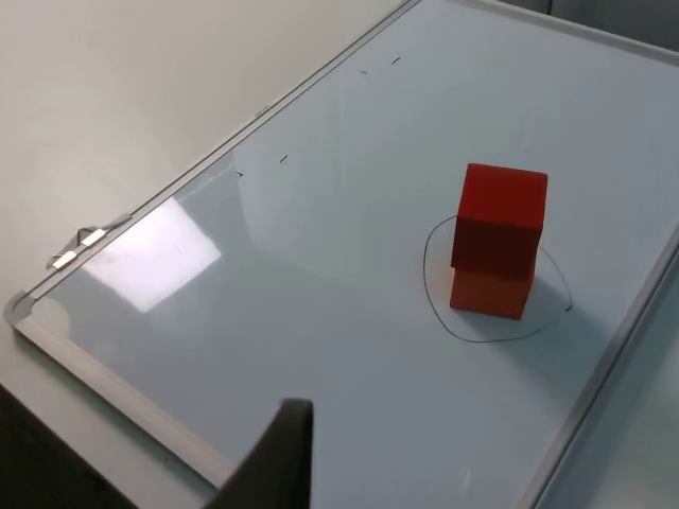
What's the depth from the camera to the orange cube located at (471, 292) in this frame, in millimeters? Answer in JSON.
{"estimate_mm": 438}
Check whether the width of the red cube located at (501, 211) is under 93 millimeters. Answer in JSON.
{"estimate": true}
